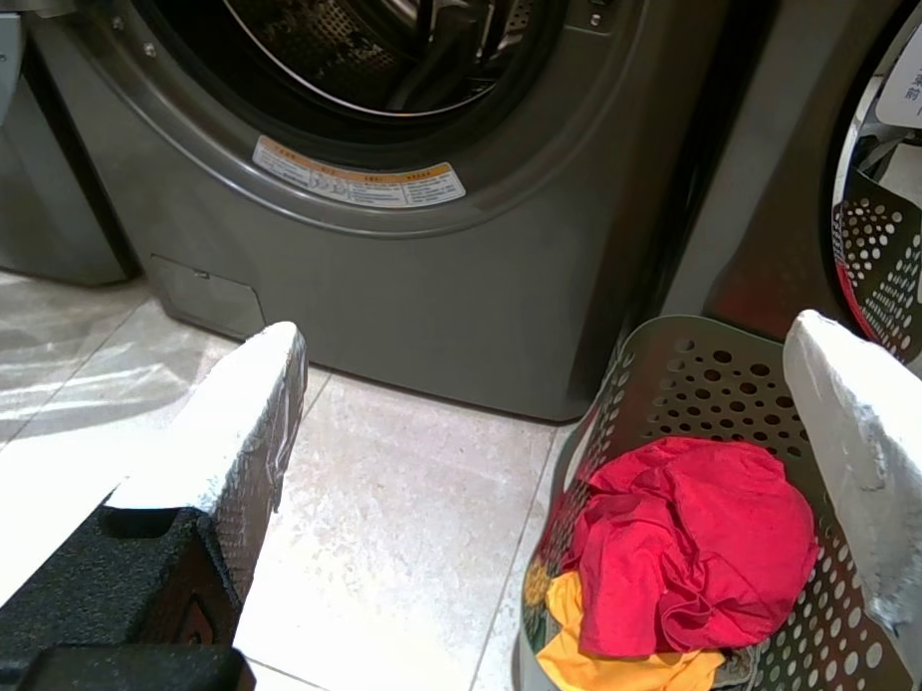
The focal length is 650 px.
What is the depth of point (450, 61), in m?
1.003
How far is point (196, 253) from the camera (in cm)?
81.3
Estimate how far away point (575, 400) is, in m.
0.858
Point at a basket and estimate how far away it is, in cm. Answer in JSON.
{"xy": [693, 384], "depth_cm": 69.5}
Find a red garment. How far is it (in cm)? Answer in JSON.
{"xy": [693, 554], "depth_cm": 64.4}
